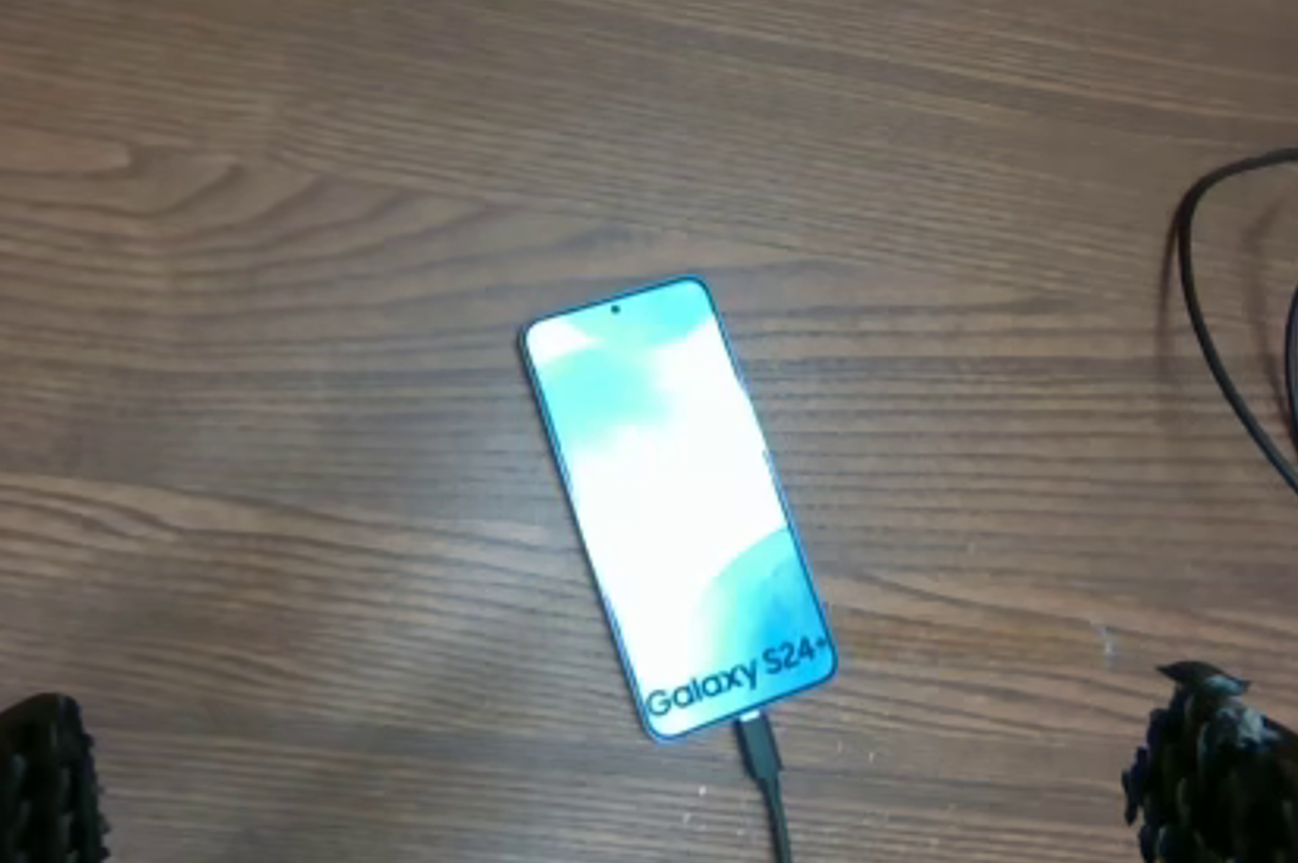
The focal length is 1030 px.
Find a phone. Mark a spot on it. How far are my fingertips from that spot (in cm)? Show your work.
Where the fingertips would meet: pixel (578, 751), depth ≈ 9.5 cm
Phone: pixel (666, 467), depth ≈ 37.5 cm
Ahead = object depth - fingertip depth = 37.5 - 9.5 = 28.0 cm
Right of the fingertips ≈ 2.9 cm
Down from the fingertips ≈ -0.5 cm
Straight-line distance = √(ahead² + right² + down²) = √(28.0² + 2.9² + (-0.5)²) = 28.2 cm
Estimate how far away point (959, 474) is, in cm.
40.1
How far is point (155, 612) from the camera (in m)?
0.345
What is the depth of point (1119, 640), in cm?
39.9
